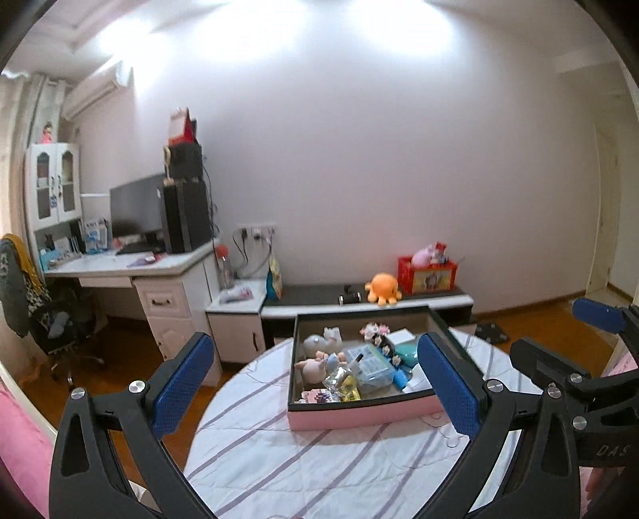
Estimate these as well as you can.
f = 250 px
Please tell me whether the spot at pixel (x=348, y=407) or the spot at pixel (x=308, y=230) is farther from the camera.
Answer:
spot at pixel (x=308, y=230)
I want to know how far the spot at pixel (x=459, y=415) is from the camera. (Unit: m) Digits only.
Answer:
0.064
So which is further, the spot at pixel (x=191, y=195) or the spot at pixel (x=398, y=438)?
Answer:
spot at pixel (x=191, y=195)
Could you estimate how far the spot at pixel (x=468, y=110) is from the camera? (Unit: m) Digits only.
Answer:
1.182
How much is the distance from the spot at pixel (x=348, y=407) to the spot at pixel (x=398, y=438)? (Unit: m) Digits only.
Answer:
0.088
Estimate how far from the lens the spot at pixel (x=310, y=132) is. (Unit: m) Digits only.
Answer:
1.278
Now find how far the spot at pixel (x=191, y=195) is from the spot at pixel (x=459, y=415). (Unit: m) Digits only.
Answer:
1.341
